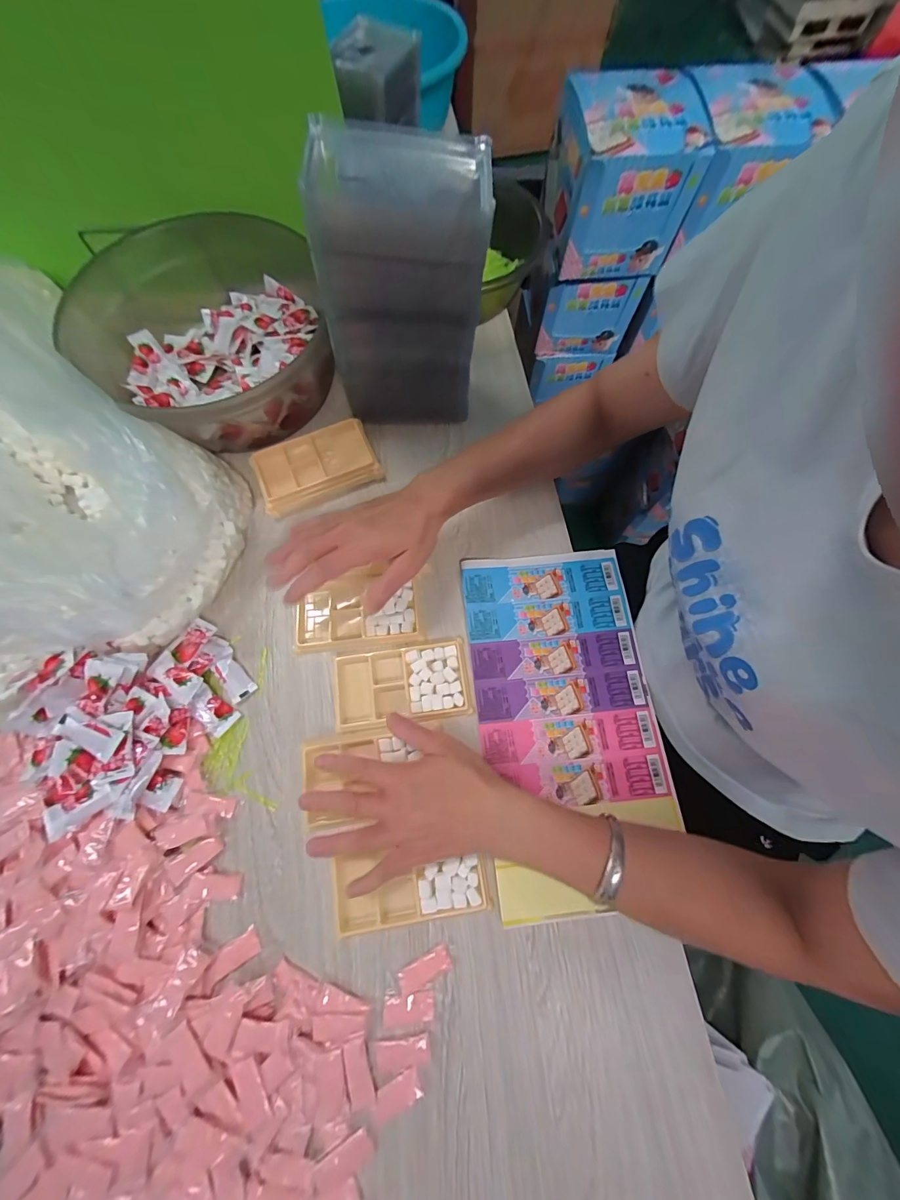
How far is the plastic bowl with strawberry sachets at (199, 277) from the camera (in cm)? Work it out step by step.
Opposite edges: (53, 334), (329, 334)
True span ≈ 32.6 cm
Span in the image = 329 − 53 = 276 px
Focal length ≈ 400 px
Depth = focal length × true span / span in the image = 400 × 32.6 / 276 = 47.2 cm
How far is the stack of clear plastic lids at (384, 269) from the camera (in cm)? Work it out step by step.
Opposite edges: (405, 129), (366, 423)
True span ≈ 29.7 cm
Span in the image = √((405 − 366)² + (423 − 129)²) = 297 px
Depth = focal length × true span / span in the image = 400 × 29.7 / 297 = 40.0 cm
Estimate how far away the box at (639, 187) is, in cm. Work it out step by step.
Opposite edges: (629, 70), (629, 276)
True span ≈ 26.8 cm
Span in the image = 276 − 70 = 206 px
Depth = focal length × true span / span in the image = 400 × 26.8 / 206 = 52.0 cm
